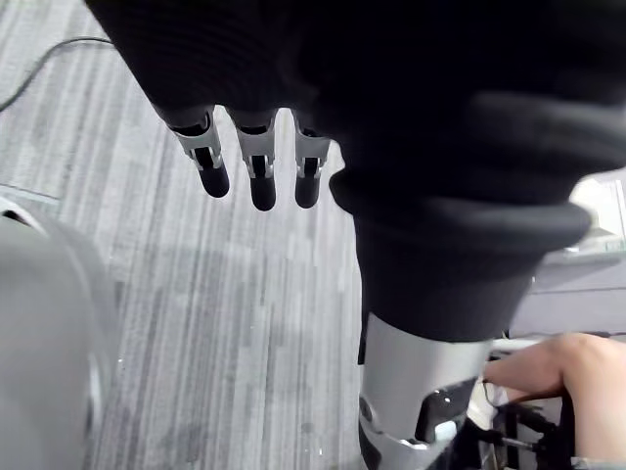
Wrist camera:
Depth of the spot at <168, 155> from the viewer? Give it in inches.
25.1 inches
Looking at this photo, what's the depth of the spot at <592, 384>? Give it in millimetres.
764 millimetres
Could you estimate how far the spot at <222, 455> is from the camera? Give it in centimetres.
63.0 centimetres
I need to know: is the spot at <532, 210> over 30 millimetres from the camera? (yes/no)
yes
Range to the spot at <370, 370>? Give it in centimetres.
7.1 centimetres
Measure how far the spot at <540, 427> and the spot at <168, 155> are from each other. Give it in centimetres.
128.1 centimetres
